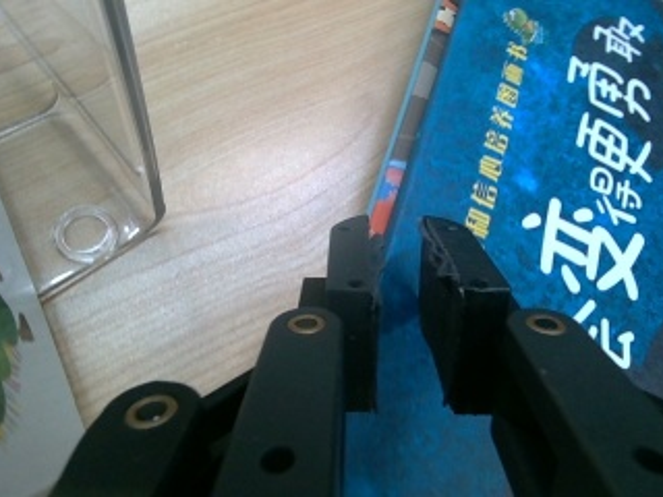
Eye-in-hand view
what is distance of the spot at <413, 344> to the camera
Roughly is fine. Estimated at 10 centimeters.
Tell me the distance from the viewpoint to the spot at <189, 88>. Roughly is fine. I'd say 15 centimeters.
How far back from the lens is the spot at <398, 307>? Roughly is fine. Somewhere near 10 centimeters.
Between the spot at <572, 63> and the spot at <510, 400>, what's closest to the camera? Going with the spot at <510, 400>.
For this image, determine the depth of the spot at <620, 280>. Roughly is fine. It's roughly 13 centimeters from the lens.
Estimate the real-world distance between the spot at <189, 88> and the spot at <572, 63>. Roughly is fine. Around 13 centimeters.
